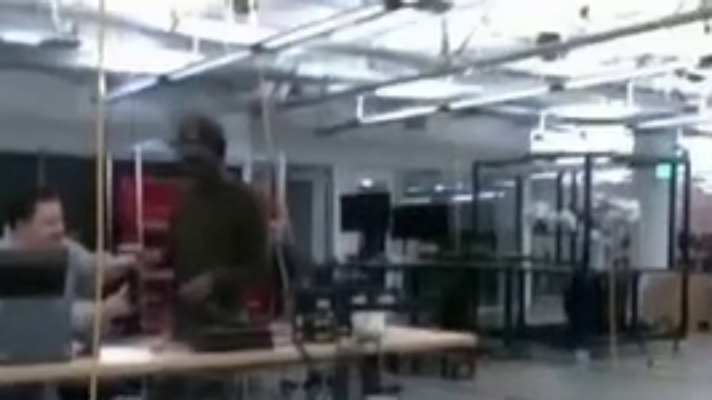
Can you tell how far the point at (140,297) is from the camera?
287.7 centimeters.
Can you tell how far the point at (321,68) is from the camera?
570.6 centimeters.
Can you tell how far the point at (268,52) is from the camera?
559.0 centimeters.
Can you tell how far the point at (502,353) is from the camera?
572.4 centimeters.
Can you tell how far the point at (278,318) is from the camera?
297.3 centimeters.
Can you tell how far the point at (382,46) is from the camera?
580.9 centimeters.
